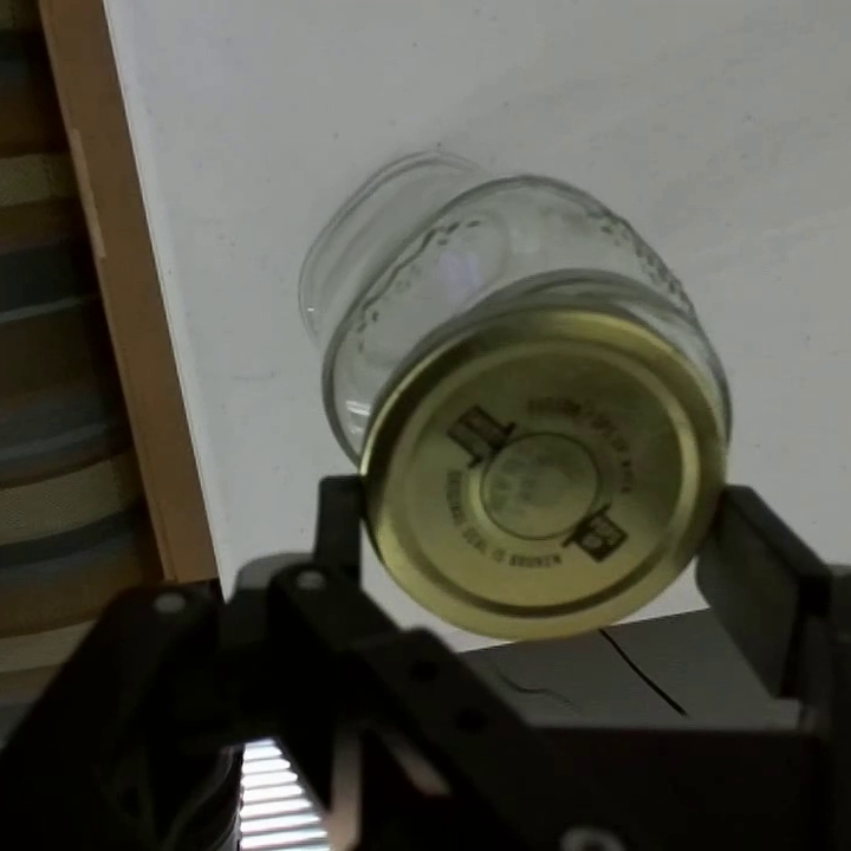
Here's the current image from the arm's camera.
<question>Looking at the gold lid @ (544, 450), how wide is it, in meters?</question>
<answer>0.07</answer>
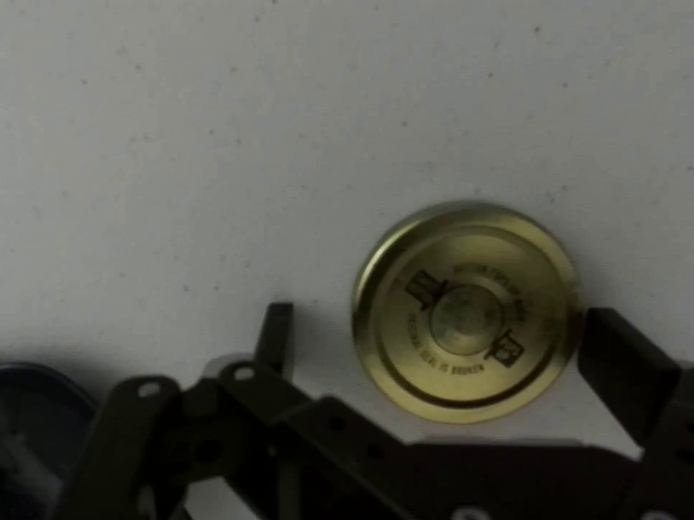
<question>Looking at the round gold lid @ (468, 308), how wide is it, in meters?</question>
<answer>0.06</answer>
